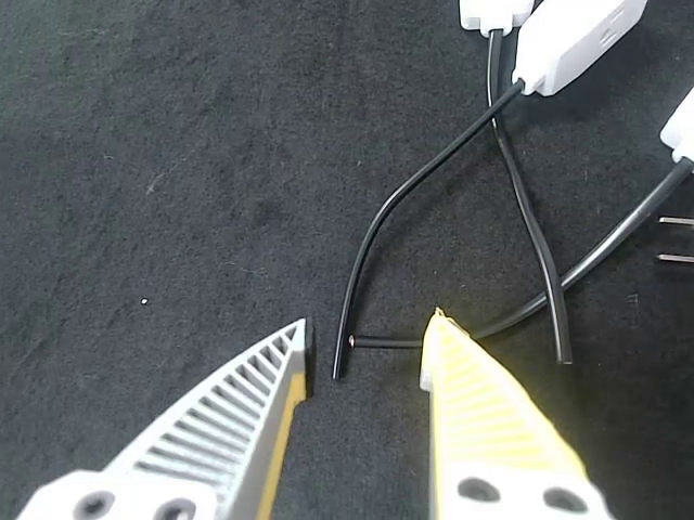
Query: At what distance from the camera does the spot at (x=43, y=264) appear? Answer in inches. Number only.
Result: 8.5
Query: please estimate depth for the spot at (x=428, y=100)
Answer in inches. Number only.
Result: 7.8
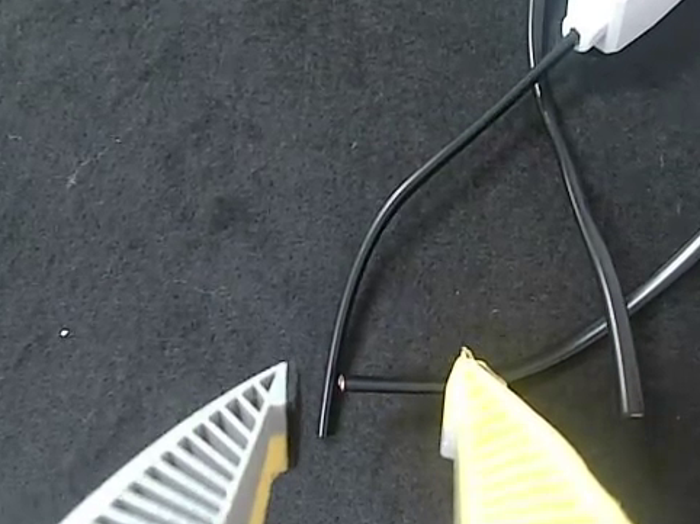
Query: At what distance from the camera does the spot at (x=373, y=315) appear? Answer in inches. Number only.
Result: 7.1
Query: please estimate depth for the spot at (x=612, y=381)
Answer in inches. Number only.
Result: 6.6
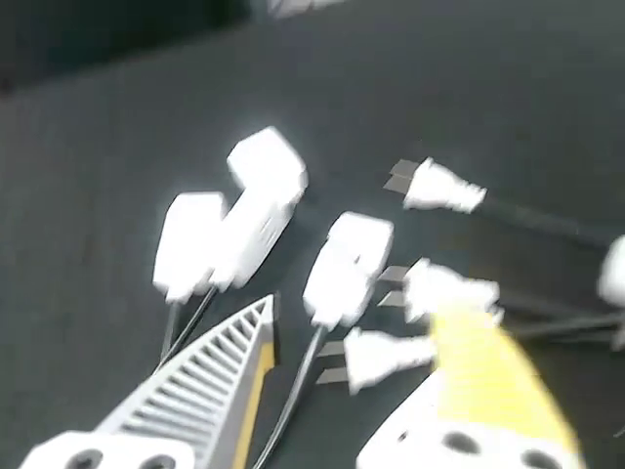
Query: At what distance from the camera does the spot at (x=401, y=30) appear? Answer in inches. Number only.
Result: 14.6
Query: please estimate depth for the spot at (x=562, y=135)
Answer in inches. Number only.
Result: 11.2
